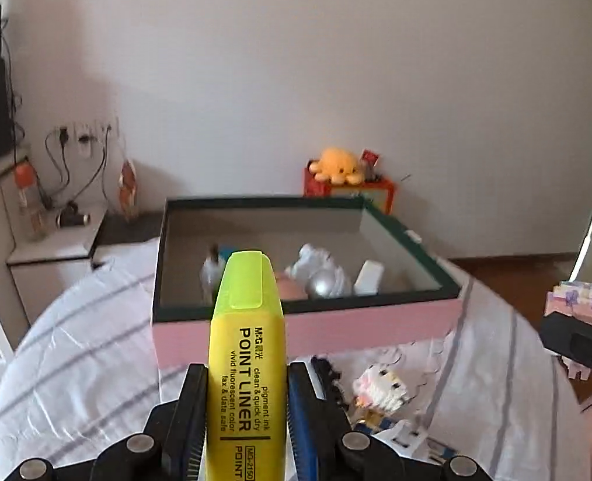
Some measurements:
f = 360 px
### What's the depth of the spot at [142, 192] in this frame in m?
The range from the camera to the spot at [142, 192] is 1.3m.

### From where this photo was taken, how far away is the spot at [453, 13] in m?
The spot at [453, 13] sits 1.4m from the camera.

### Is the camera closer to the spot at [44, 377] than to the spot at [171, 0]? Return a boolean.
true

